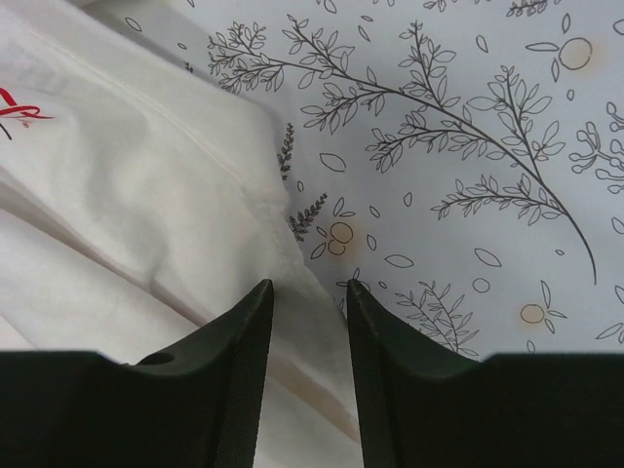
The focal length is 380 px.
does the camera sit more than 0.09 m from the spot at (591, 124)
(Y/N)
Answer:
Y.
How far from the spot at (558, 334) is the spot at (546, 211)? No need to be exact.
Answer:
Close to 0.05 m.
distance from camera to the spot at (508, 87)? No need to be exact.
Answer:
It's about 0.12 m away.
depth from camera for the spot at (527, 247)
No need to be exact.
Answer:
It's about 0.14 m away.
